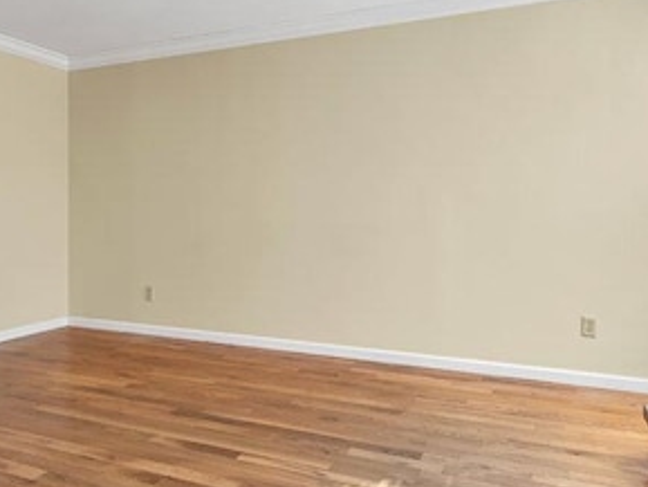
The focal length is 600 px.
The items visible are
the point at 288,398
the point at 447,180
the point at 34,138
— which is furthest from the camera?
the point at 34,138

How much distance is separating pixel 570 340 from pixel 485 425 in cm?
105

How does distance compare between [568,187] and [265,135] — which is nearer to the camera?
[568,187]

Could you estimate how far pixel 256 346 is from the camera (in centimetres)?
447

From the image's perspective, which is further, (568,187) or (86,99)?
(86,99)

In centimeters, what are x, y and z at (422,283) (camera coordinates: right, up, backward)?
(62, -26, -403)

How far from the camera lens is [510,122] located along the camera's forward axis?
3779 mm

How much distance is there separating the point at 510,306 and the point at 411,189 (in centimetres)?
95

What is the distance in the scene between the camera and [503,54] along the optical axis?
377cm

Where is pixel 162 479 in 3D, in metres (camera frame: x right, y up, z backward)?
(-0.63, -0.91, -2.30)

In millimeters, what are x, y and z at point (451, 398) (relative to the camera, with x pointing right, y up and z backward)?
(676, -836, -3404)

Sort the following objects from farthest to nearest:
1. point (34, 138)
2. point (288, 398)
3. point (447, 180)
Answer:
point (34, 138) → point (447, 180) → point (288, 398)

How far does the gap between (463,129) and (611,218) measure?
99 centimetres

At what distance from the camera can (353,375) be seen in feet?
12.5

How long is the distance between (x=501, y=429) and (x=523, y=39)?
228 centimetres

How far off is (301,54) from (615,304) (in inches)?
101

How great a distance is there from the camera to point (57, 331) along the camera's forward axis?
4.88 m

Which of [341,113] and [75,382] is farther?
[341,113]

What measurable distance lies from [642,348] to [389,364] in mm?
1452

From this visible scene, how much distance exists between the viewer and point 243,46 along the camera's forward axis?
4397 mm

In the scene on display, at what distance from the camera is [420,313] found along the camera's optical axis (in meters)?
4.05

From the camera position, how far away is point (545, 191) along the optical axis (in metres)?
3.74

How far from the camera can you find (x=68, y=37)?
437 centimetres
